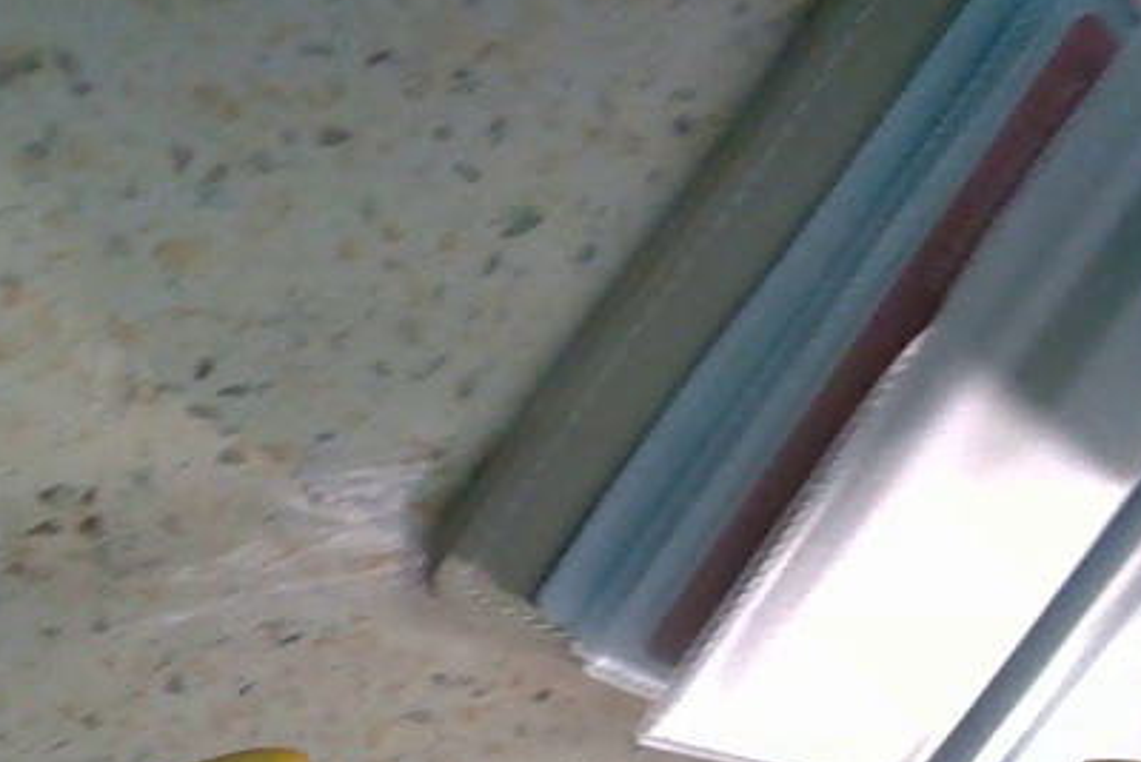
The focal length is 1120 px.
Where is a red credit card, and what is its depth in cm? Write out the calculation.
Location: (905, 312)
Edges: (663, 661), (1104, 23)
Size in the image = √((1104 - 663)² + (661 - 23)²) = 776 px
Physical size ≈ 9.0 cm
Distance from the camera = focal length × physical size / size in the image = 1120 × 9.0 / 776 = 13.0 cm
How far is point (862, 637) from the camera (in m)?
0.143
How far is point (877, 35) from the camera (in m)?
0.125
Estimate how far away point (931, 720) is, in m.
0.155
